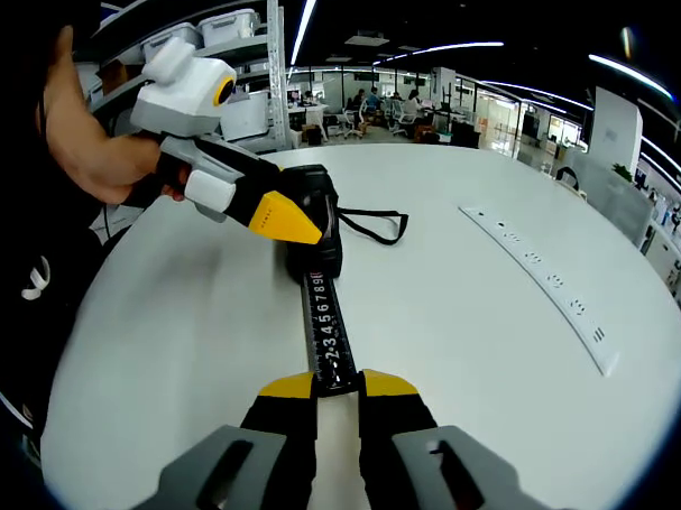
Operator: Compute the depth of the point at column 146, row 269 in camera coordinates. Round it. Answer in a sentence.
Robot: The camera is separated from the point at column 146, row 269 by 22 centimetres.
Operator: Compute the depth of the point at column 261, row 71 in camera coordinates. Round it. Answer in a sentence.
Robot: The camera is separated from the point at column 261, row 71 by 159 centimetres.
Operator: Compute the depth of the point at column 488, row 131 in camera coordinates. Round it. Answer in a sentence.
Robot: The camera is separated from the point at column 488, row 131 by 429 centimetres.
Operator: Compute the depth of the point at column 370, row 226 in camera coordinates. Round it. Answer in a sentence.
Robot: The camera is separated from the point at column 370, row 226 by 27 centimetres.
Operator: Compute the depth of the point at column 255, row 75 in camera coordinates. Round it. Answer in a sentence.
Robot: The camera is separated from the point at column 255, row 75 by 161 centimetres.
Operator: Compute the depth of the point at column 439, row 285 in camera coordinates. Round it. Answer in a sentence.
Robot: The camera is separated from the point at column 439, row 285 by 19 centimetres.
